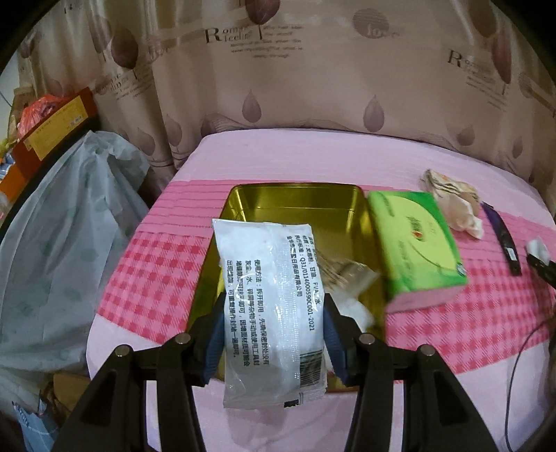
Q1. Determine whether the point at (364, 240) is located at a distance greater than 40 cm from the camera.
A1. no

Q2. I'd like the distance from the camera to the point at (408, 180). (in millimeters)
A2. 330 mm

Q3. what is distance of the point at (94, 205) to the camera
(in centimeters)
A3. 51.5 cm

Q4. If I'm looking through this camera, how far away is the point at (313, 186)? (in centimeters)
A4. 27.6 cm

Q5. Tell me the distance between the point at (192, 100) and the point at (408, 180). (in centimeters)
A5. 53.4 cm

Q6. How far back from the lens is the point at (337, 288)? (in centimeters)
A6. 18.5 cm

